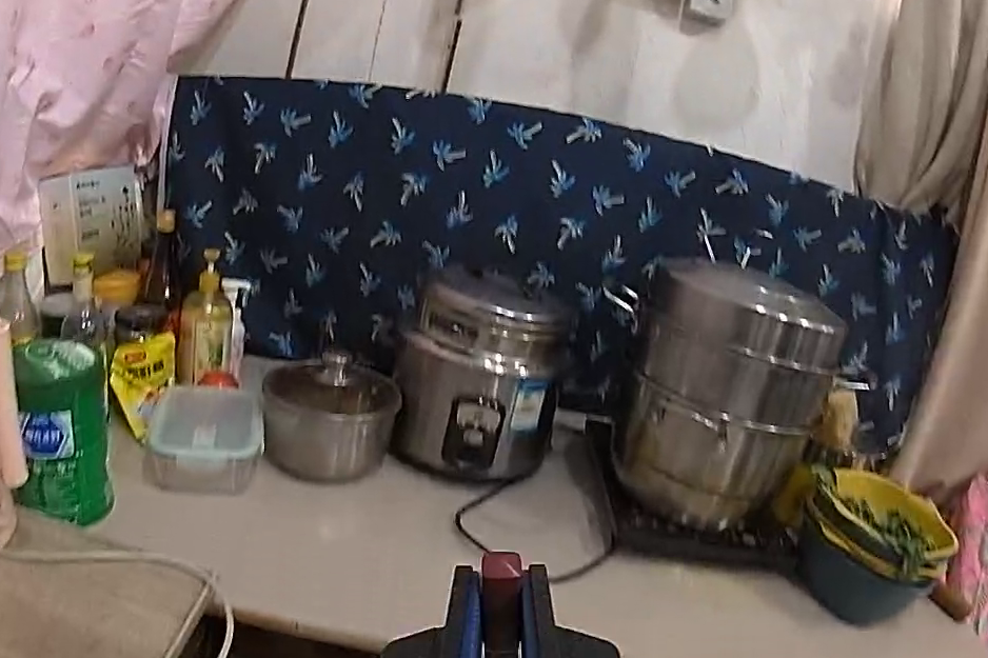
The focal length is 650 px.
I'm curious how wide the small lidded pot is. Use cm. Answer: 17.2
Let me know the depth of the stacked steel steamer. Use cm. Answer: 74.1
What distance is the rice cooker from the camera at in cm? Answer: 83.1
